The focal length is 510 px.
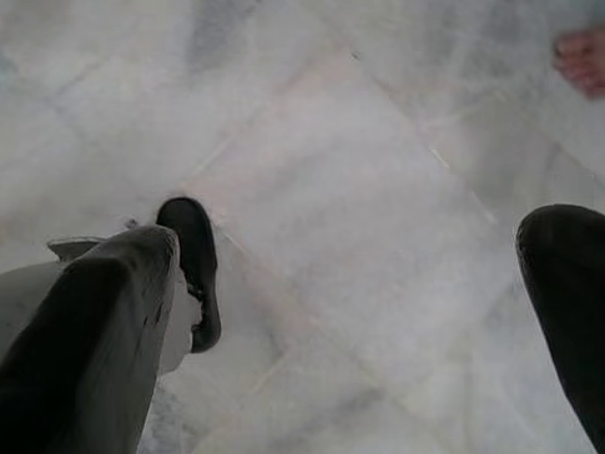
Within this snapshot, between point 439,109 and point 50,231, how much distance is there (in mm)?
508

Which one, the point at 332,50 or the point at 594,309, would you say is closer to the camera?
the point at 594,309

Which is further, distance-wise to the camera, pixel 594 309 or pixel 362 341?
pixel 362 341

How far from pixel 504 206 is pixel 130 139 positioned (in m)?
0.475

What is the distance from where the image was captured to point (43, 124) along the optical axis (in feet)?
1.975

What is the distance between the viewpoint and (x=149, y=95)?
607 mm

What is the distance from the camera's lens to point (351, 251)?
63.8 centimetres

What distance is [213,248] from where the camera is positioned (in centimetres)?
62.7

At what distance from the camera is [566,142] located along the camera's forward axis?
0.650m

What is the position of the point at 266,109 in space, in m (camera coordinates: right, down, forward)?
(-0.044, -0.145, 0.618)

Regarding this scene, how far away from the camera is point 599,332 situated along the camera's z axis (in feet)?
0.252

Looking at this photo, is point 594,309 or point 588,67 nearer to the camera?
point 594,309

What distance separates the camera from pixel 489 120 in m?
0.641

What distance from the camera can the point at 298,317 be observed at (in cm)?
63.8

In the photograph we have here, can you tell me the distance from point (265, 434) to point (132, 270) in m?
0.629

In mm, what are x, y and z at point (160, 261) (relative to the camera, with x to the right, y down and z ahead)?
(-25, 6, 87)

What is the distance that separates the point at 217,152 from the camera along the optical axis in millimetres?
617

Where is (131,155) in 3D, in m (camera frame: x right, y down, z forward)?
(-0.210, -0.088, 0.610)

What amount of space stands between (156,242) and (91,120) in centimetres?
58.2

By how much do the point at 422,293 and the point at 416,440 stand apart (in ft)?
0.635

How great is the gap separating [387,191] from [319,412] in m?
0.295
